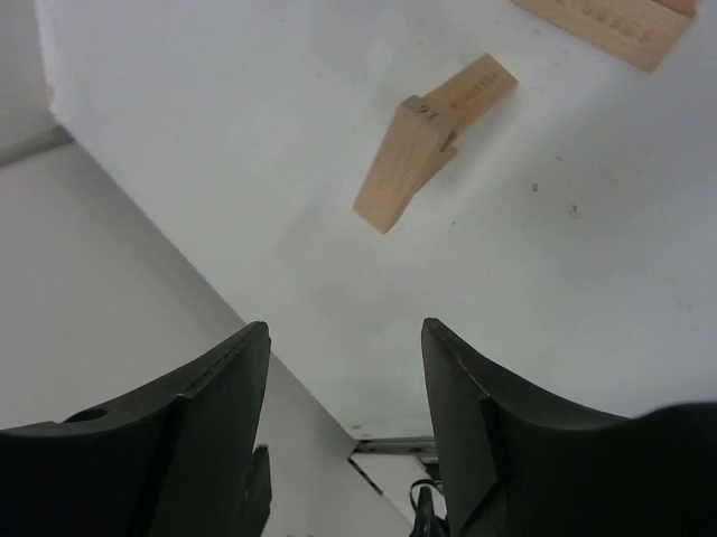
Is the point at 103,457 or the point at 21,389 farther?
the point at 21,389

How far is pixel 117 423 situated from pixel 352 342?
1.549 feet

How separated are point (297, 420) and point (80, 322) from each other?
377mm

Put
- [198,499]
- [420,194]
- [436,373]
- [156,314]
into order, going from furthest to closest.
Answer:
[156,314]
[420,194]
[436,373]
[198,499]

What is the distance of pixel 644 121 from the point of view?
8.65 inches

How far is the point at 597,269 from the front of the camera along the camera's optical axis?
283mm

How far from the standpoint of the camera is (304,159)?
38.9 centimetres

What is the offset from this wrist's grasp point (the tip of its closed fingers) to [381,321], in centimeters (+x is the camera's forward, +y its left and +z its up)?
(32.0, -2.7, -3.4)

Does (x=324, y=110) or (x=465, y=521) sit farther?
(x=324, y=110)

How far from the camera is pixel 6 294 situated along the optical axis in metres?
0.624

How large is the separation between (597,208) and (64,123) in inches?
28.67

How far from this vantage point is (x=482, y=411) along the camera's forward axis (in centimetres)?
7.5

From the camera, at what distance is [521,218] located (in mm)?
296

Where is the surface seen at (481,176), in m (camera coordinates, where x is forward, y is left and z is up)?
(0.295, -0.080, 0.064)

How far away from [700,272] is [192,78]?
1.407 feet

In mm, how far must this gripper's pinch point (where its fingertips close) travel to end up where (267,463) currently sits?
162

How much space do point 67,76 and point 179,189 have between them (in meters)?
0.204

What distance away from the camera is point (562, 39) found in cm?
22.0

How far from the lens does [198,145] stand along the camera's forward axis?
47.4 cm

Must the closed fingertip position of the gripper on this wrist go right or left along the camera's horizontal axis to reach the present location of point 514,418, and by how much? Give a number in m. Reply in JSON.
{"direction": "right", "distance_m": 0.028}

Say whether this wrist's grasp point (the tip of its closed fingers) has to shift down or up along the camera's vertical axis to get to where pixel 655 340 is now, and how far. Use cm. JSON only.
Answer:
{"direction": "down", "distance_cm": 2.6}

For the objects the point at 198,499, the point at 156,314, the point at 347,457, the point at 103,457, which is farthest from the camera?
the point at 347,457

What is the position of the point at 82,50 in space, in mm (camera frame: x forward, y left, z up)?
(501, 319, 253)

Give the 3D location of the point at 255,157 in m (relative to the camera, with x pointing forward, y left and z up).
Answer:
(0.427, 0.101, 0.111)

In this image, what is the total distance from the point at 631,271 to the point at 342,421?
53.5cm

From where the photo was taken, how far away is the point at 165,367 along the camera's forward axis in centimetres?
69.3

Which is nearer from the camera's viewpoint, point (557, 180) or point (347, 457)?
point (557, 180)
